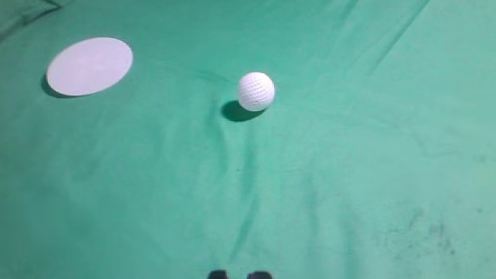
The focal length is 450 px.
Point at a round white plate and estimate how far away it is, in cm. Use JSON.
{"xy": [92, 65], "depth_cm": 64.7}
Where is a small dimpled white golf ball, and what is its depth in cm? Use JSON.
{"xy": [256, 87], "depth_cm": 47.2}
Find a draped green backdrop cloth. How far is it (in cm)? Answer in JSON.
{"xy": [378, 189], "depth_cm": 39.4}
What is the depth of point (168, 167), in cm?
47.3
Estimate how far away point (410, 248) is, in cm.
34.8
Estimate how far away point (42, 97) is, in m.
0.64
